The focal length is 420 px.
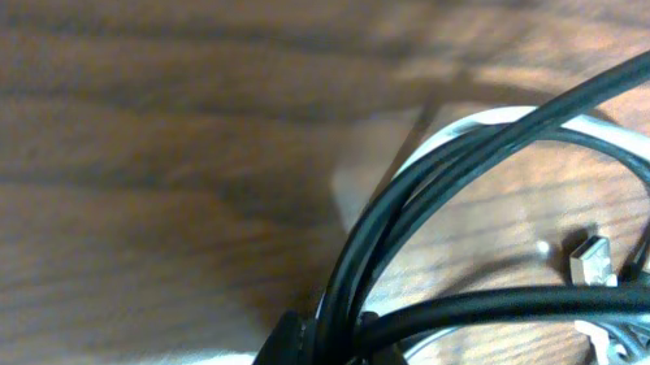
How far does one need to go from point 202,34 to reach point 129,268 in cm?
4.6

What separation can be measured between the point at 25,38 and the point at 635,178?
0.142m

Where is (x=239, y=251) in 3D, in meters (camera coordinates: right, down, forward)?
(-0.017, 0.014, 0.087)

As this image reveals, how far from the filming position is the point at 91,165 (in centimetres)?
7.5

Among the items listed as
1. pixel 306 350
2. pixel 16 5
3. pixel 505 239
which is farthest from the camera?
pixel 505 239

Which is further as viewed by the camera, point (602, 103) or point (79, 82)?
point (602, 103)

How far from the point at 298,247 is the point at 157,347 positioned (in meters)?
0.036

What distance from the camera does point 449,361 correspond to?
0.368ft

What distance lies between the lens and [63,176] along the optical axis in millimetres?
74

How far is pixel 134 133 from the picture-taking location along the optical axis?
2.97 inches

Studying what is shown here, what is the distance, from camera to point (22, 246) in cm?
7.5

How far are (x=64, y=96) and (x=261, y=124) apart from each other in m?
0.033

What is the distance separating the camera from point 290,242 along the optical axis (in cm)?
9.0

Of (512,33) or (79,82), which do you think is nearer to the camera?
(79,82)

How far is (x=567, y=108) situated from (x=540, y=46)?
16 millimetres

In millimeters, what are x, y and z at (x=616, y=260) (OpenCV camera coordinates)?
(85, 23, 120)

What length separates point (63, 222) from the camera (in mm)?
76

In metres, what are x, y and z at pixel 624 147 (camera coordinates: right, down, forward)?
(0.075, -0.009, 0.104)

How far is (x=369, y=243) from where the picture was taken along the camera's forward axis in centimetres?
8.8

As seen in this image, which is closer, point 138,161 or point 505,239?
point 138,161

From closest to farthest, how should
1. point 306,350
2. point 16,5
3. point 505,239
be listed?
point 16,5 < point 306,350 < point 505,239

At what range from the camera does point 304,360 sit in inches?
3.30
